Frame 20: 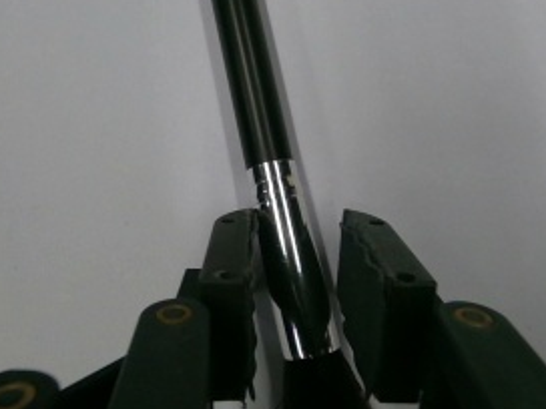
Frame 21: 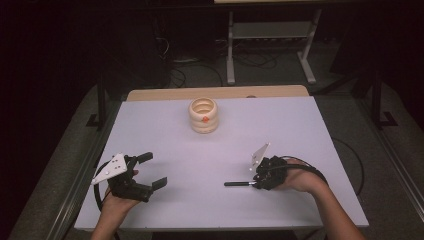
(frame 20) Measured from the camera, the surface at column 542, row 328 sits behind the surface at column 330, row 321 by 0.023 meters.
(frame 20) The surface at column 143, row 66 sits 0.117 meters from the camera.
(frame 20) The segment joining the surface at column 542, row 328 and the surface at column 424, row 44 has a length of 0.081 meters.
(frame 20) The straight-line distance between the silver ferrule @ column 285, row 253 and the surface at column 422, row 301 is 0.031 meters.
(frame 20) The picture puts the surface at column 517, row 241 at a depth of 0.117 meters.
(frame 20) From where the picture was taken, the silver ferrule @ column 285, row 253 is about 0.091 meters away.
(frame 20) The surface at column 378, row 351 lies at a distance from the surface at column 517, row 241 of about 0.067 meters.
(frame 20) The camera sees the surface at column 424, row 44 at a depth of 0.122 meters.
